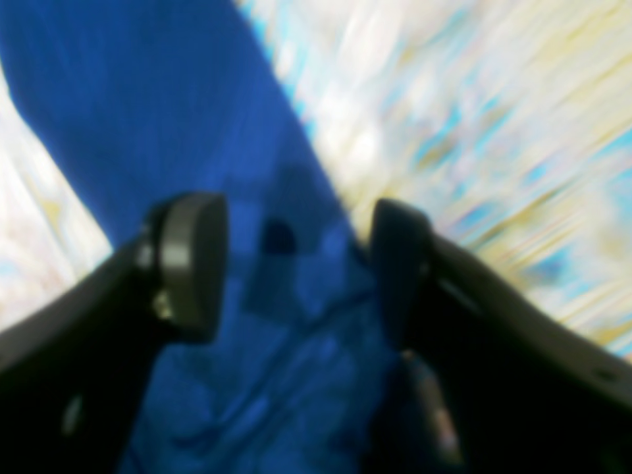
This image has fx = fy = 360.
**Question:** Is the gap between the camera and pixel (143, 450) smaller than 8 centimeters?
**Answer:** no

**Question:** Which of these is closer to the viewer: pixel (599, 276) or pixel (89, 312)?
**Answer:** pixel (89, 312)

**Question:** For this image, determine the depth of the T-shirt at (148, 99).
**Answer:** approx. 18.6 centimeters

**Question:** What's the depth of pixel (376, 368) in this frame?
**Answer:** approx. 19.1 centimeters

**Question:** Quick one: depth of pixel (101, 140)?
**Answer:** approx. 18.5 centimeters

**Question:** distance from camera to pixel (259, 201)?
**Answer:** approx. 19.1 centimeters

